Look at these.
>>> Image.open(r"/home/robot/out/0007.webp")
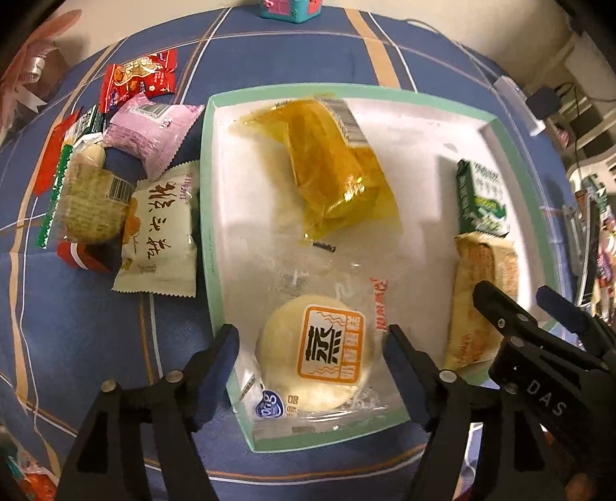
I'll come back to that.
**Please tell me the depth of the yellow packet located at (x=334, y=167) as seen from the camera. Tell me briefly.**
Looks like 4.6 in.

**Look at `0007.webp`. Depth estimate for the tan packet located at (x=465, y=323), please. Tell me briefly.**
5.2 in, roughly.

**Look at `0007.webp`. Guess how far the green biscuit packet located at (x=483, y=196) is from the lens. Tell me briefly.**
The depth is 5.8 in.

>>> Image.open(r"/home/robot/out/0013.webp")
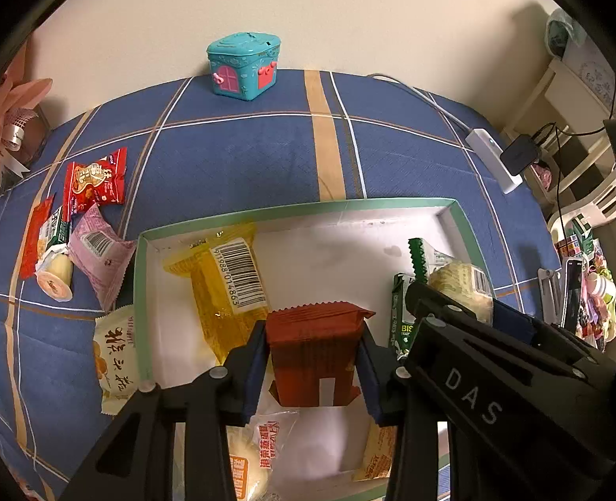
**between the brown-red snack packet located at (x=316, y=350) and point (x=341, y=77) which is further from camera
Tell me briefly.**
Point (x=341, y=77) is farther.

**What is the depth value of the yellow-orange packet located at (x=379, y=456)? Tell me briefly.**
4.6 in from the camera.

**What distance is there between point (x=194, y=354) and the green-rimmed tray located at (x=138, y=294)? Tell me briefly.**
Estimated: 2.4 in.

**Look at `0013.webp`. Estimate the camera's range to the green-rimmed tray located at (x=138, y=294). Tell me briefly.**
Maybe 5.5 in.

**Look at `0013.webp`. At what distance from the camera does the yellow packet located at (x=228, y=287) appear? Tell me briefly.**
Its depth is about 5.1 in.

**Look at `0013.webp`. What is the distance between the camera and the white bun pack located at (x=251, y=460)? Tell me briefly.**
The depth is 3.6 in.

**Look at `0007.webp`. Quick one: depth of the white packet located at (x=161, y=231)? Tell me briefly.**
The camera is 5.0 in from the white packet located at (x=161, y=231).

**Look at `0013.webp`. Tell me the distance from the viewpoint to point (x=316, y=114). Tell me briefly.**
The camera is 10.6 in from point (x=316, y=114).

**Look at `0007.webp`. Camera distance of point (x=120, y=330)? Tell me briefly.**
Depth: 4.9 in.

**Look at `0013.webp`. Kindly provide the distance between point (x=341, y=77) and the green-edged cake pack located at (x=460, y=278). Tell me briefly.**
They're about 14.7 in apart.

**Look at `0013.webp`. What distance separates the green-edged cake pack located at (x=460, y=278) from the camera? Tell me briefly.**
Somewhere near 4.7 in.

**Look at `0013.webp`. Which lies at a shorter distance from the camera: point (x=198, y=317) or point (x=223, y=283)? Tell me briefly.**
Closer: point (x=223, y=283)

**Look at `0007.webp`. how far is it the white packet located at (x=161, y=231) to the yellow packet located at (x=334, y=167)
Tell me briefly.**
Best guess: 4.2 in.

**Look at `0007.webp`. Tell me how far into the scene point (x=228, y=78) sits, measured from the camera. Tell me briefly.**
Close to 7.1 in.

